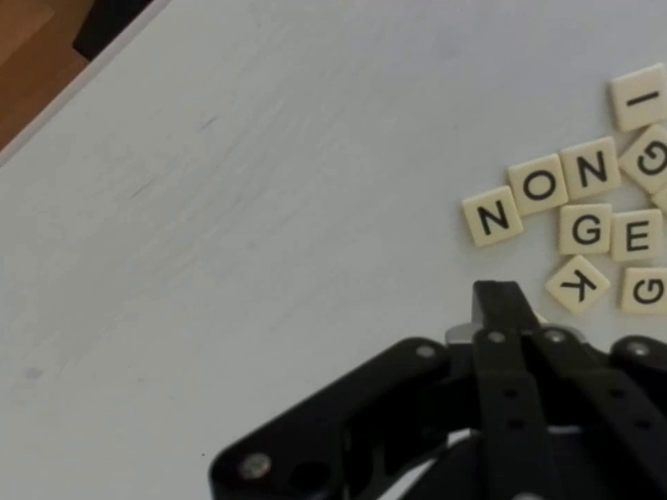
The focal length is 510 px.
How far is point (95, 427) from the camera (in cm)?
22.7
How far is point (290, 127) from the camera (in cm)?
18.6
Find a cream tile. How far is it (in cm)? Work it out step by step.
Location: (579, 283)
Endpoints: (560, 302), (595, 267)
Size in pixels = sqrt((595 - 560)^2 + (302 - 267)^2) = 49 px
True size ≈ 1.9 cm
Depth = focal length * true size / size in pixels = 510 * 1.9 / 49 = 19.8 cm
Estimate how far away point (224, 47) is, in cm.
17.9
